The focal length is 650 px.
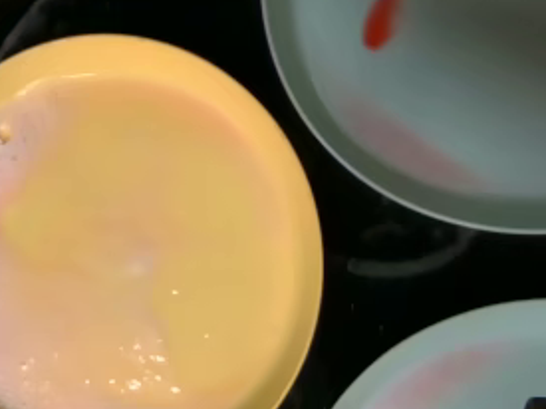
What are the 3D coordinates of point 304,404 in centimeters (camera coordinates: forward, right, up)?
(25.4, 1.2, -7.8)

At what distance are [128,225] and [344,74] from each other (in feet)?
0.346

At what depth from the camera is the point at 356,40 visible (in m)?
0.251

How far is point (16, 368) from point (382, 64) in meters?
0.196

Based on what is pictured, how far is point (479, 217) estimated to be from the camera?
0.789 feet

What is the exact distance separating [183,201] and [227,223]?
0.020m

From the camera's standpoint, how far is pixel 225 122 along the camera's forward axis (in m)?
0.258

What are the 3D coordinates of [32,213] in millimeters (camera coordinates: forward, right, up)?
(270, -105, -4)

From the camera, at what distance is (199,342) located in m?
0.260

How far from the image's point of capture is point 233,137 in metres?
0.259

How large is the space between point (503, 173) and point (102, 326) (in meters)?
0.167

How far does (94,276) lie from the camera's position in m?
0.266

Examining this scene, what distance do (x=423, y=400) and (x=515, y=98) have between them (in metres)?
0.113

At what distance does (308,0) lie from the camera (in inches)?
9.81

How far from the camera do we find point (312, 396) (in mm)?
254

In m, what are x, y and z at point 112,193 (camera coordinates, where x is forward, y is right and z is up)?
(0.267, -0.068, 0.005)

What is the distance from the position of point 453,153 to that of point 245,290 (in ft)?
0.306

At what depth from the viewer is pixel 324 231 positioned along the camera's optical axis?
0.842 feet
